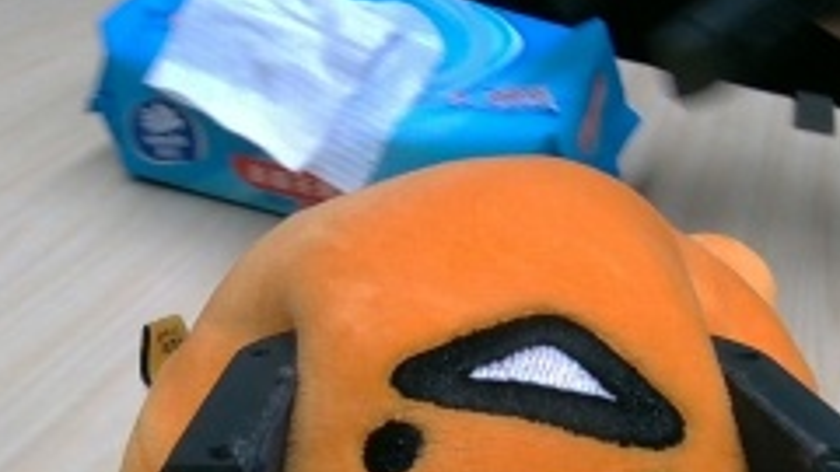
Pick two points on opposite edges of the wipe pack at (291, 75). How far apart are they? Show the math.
True size: about 21.0 cm
Endpoints: (102, 26), (613, 160)
Apparent size = sqrt((613 - 102)^2 + (160 - 26)^2) = 528 px
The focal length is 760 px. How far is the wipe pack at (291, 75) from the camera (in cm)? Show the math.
Depth = focal length * true size / apparent size = 760 * 21.0 / 528 = 30.2 cm
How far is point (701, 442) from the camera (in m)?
0.083
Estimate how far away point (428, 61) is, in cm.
29.0
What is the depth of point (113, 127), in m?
0.315
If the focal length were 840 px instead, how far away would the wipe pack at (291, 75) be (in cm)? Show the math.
Depth = focal length * true size / apparent size = 840 * 21.0 / 528 = 33.4 cm
